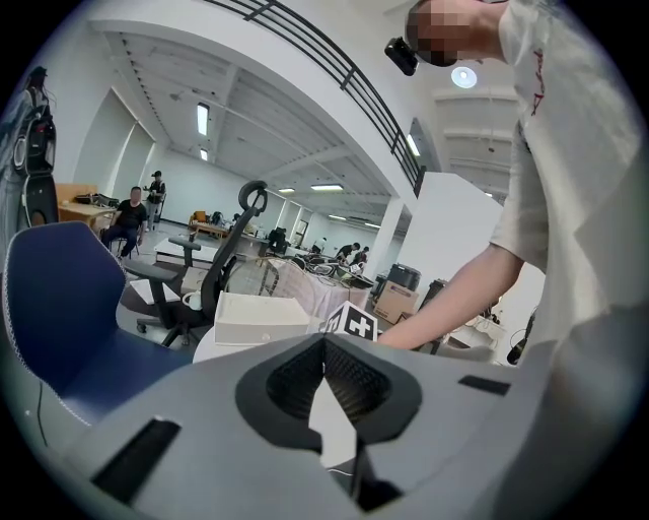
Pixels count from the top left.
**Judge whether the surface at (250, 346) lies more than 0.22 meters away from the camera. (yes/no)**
Yes.

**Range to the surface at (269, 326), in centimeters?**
~35.4 centimeters.

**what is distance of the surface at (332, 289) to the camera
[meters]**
~1.105 meters.

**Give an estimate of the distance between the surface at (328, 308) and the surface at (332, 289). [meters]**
~0.140 meters.

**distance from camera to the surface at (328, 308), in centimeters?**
~110.1 centimeters.

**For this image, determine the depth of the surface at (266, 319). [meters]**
~0.370 meters.

